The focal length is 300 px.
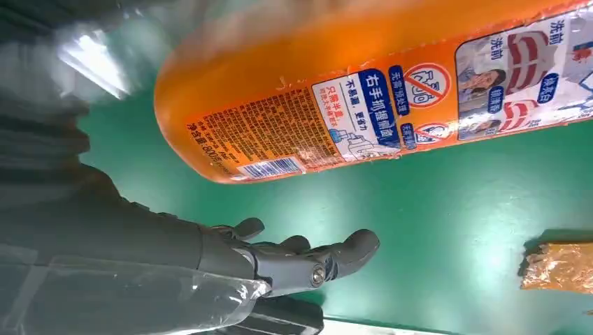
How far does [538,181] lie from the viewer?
221 millimetres

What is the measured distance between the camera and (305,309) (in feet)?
2.17

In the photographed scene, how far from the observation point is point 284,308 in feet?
2.14

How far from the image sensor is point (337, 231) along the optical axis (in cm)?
35.7

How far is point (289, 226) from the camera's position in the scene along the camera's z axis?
1.213 ft

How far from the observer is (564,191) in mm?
224

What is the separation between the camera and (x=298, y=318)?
0.65 meters

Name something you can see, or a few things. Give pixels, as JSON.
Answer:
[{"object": "bottle", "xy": [364, 91]}]

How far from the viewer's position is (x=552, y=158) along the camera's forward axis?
0.660 feet
